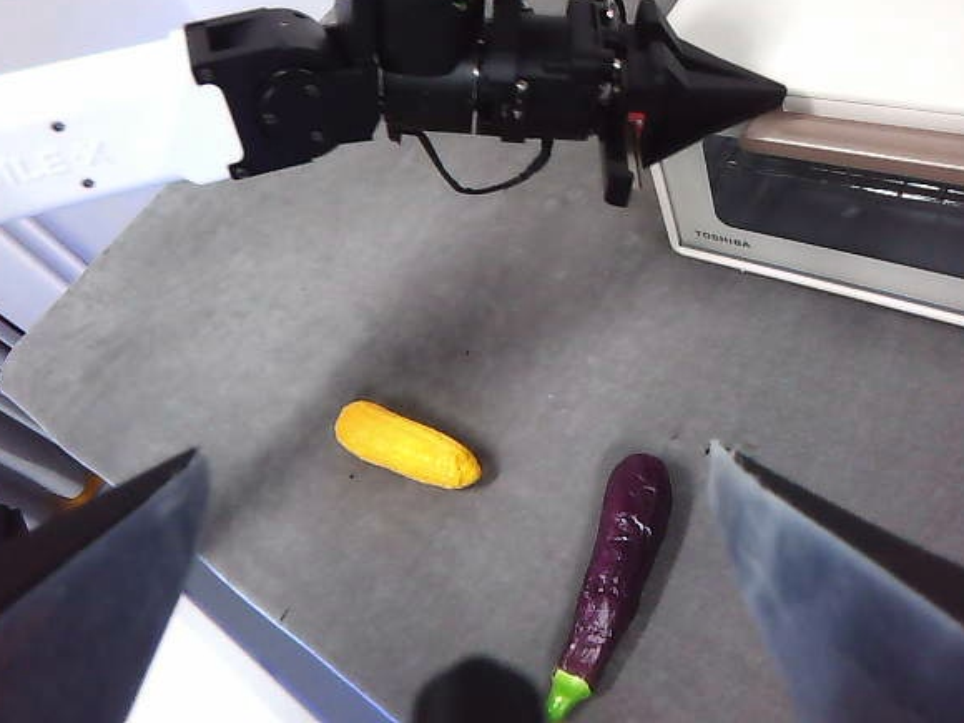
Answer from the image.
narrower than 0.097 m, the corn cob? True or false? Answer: True
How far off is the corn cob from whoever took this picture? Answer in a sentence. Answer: Seen from the camera, the corn cob lies at a depth of 0.559 m.
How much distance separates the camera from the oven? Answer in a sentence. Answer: In this image, the depth of the oven is roughly 0.450 m.
